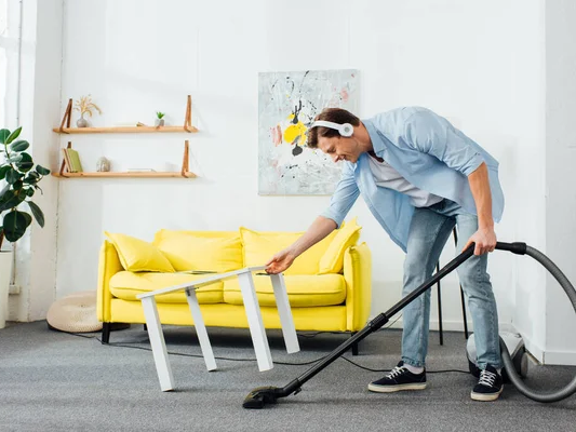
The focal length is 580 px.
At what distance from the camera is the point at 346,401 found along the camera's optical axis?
2.04 metres

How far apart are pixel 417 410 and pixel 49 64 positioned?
3.62 metres

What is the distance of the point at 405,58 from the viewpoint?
13.0 feet

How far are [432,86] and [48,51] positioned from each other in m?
2.78

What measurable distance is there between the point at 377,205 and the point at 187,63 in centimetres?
252

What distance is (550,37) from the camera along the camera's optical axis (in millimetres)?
2708

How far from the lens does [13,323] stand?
3949 millimetres

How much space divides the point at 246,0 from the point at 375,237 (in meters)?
1.94

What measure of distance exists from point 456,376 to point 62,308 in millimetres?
2470

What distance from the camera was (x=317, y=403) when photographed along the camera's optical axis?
2.00 meters

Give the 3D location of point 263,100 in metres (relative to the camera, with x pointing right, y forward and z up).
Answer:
(-0.18, 4.08, 0.82)

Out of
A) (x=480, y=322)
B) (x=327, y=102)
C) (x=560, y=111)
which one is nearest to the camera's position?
(x=480, y=322)

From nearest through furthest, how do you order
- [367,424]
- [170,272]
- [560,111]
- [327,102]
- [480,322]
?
[367,424], [480,322], [560,111], [170,272], [327,102]

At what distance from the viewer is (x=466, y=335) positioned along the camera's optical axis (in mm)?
3331

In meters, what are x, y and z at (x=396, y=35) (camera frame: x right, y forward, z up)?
(0.75, 3.98, 1.25)

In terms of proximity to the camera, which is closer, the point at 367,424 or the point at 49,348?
the point at 367,424

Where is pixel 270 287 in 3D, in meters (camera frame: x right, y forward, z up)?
(-0.09, 2.98, -0.37)

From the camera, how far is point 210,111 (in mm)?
4170

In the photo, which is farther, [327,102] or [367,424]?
[327,102]

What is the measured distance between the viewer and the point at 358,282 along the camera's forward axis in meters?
3.00

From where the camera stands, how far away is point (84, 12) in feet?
14.3

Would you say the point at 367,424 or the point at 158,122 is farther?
the point at 158,122

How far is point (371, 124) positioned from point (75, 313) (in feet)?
8.03
